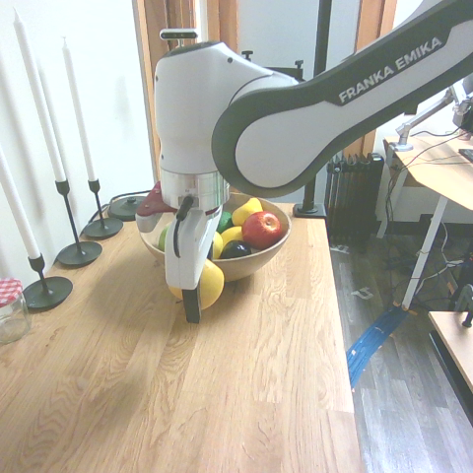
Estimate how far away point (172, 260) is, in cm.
44.0
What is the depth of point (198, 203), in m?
0.46
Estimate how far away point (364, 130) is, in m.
0.33
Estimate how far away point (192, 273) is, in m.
0.44
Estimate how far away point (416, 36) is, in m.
0.29
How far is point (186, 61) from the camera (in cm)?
39.1
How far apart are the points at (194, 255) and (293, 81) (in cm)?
20.9
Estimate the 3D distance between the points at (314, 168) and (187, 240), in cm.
15.7
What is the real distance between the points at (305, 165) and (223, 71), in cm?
14.3
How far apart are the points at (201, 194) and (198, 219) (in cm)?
2.9
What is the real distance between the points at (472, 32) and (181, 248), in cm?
31.1
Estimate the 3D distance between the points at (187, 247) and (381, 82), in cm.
23.9
